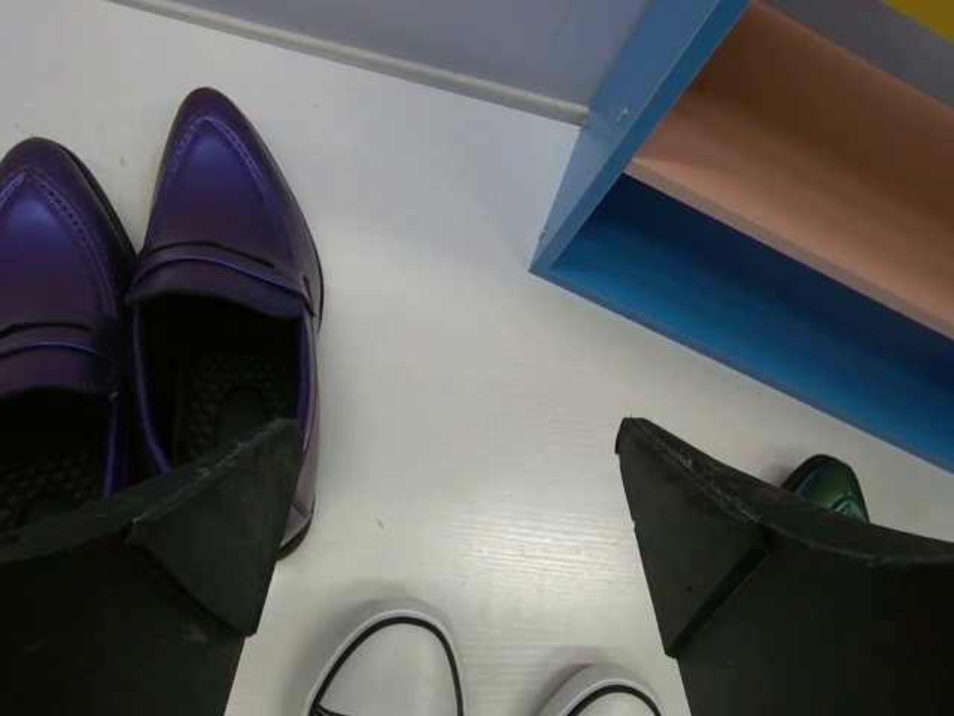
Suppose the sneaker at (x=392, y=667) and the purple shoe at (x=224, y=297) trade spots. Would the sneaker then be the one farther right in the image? No
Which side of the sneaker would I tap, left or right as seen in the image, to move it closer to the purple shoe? Right
